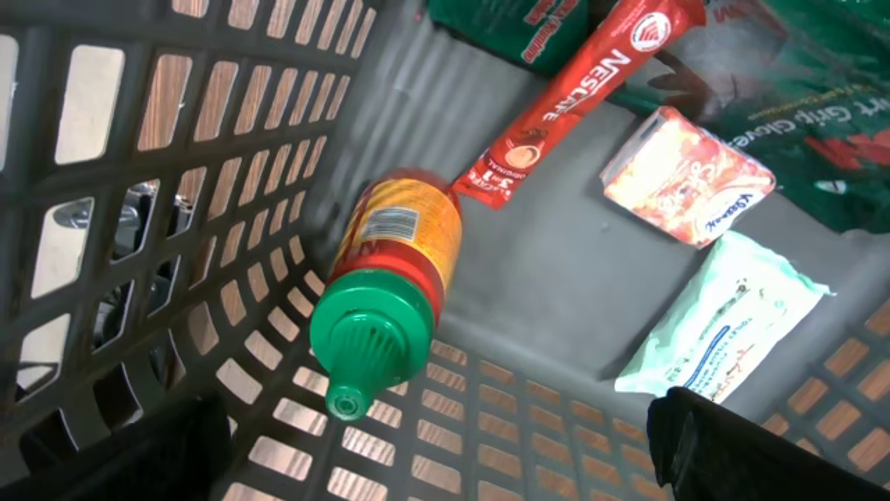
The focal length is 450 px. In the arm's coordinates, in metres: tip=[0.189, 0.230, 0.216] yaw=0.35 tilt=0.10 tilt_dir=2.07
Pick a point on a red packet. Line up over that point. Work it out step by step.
Red packet: pixel (647, 22)
Where the gripper would land: (448, 247)
Error right in the picture: about 0.075 m
Error up in the picture: about 0.089 m
Picture right, in the arm's axes = (cos(yaw), sin(yaw)) = (cos(0.35), sin(0.35)) = (0.939, 0.343)
Picture up, in the arm's axes = (-sin(yaw), cos(yaw)) = (-0.343, 0.939)
Move = error right * picture right + error up * picture up = 0.075 * (0.939, 0.343) + 0.089 * (-0.343, 0.939) = (0.040, 0.109) m
Target = tip + move = (0.189, 0.230) + (0.040, 0.109) = (0.229, 0.339) m
Length of the move = sqrt(0.040^2 + 0.109^2) = 0.116 m
Already lined up (within 0.02 m)? 0.116 >= 0.02, so no
